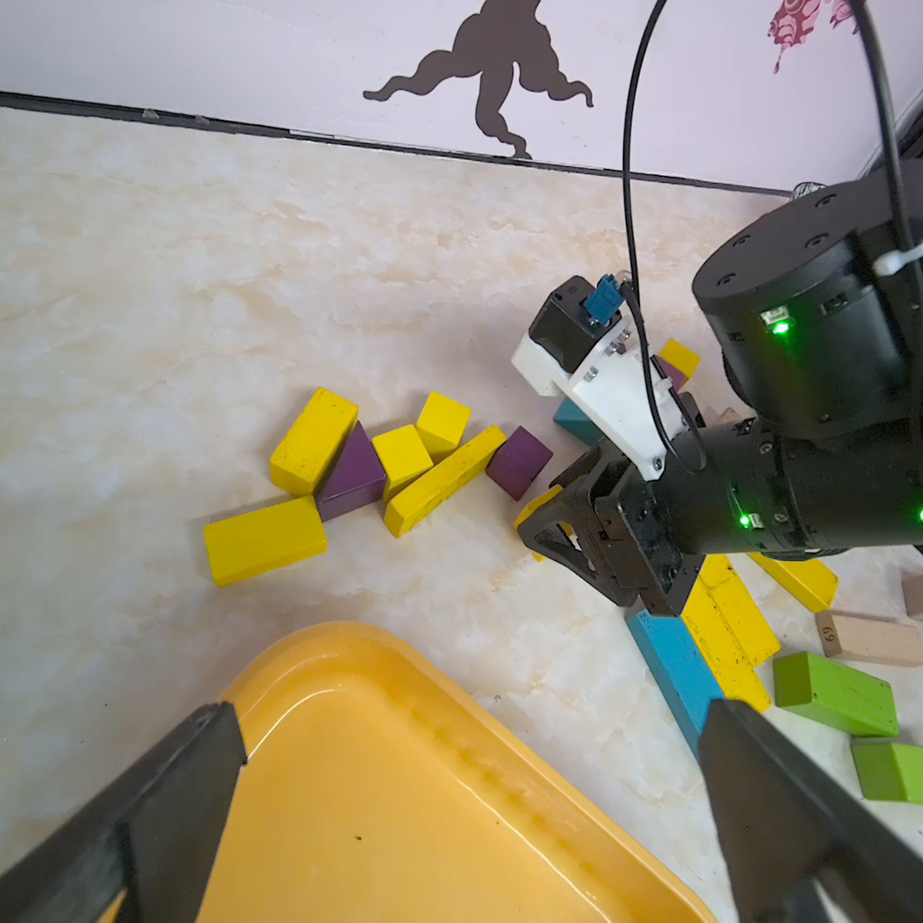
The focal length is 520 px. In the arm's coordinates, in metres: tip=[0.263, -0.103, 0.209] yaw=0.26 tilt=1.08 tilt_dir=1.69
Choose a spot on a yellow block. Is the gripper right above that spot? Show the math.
Yellow block: at (310, 447)
Spot straight below the gripper: (373, 782)
Offset right in the image ~ -0.055 m
Offset up in the image ~ 0.156 m
Image right, in the arm's axes = (cos(yaw), sin(yaw)) = (cos(0.26), sin(0.26)) = (0.966, 0.257)
Image up, in the arm's axes = (-sin(yaw), cos(yaw)) = (-0.257, 0.966)
Move = offset right * image right + offset up * image up = -0.055 * (0.966, 0.257) + 0.156 * (-0.257, 0.966) = (-0.093, 0.137) m
Target = tip + move = (0.263, -0.103) + (-0.093, 0.137) = (0.170, 0.034) m
Distance to move = sqrt((-0.093)**2 + 0.137**2) = 0.166 m
Lined up (within 0.02 m)? 0.166 >= 0.02, so no
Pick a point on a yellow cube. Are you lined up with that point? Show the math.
Yellow cube: at (443, 414)
Spot straight below the gripper: (373, 782)
Offset right in the image ~ 0.025 m
Offset up in the image ~ 0.192 m
Image right, in the arm's axes = (cos(yaw), sin(yaw)) = (cos(0.26), sin(0.26)) = (0.966, 0.257)
Image up, in the arm's axes = (-sin(yaw), cos(yaw)) = (-0.257, 0.966)
Move = offset right * image right + offset up * image up = 0.025 * (0.966, 0.257) + 0.192 * (-0.257, 0.966) = (-0.025, 0.192) m
Target = tip + move = (0.263, -0.103) + (-0.025, 0.192) = (0.238, 0.089) m
Distance to move = sqrt((-0.025)**2 + 0.192**2) = 0.194 m
Lined up (within 0.02 m)? 0.194 >= 0.02, so no
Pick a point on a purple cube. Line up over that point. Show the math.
Purple cube: at (520, 459)
Spot straight below the gripper: (373, 782)
Offset right in the image ~ 0.077 m
Offset up in the image ~ 0.169 m
Image right, in the arm's axes = (cos(yaw), sin(yaw)) = (cos(0.26), sin(0.26)) = (0.966, 0.257)
Image up, in the arm's axes = (-sin(yaw), cos(yaw)) = (-0.257, 0.966)
Move = offset right * image right + offset up * image up = 0.077 * (0.966, 0.257) + 0.169 * (-0.257, 0.966) = (0.031, 0.183) m
Target = tip + move = (0.263, -0.103) + (0.031, 0.183) = (0.294, 0.080) m
Distance to move = sqrt(0.031**2 + 0.183**2) = 0.186 m
Lined up before moving (within 0.02 m)? 0.186 >= 0.02, so no
